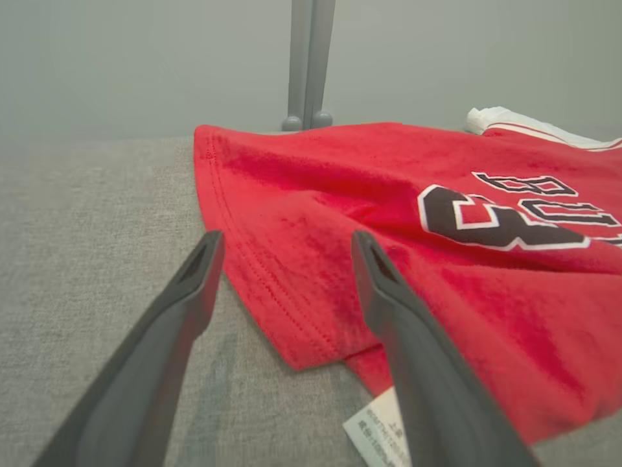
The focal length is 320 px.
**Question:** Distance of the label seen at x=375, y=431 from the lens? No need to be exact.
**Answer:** 12 cm

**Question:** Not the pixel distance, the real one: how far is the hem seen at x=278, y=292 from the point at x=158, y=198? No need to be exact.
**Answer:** 11 cm

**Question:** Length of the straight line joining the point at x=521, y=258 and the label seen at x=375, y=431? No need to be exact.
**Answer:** 11 cm

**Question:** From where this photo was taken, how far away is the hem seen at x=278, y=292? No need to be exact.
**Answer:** 15 cm

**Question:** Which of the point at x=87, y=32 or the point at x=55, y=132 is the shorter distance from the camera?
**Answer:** the point at x=87, y=32

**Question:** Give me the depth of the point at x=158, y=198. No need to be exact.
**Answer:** 20 cm

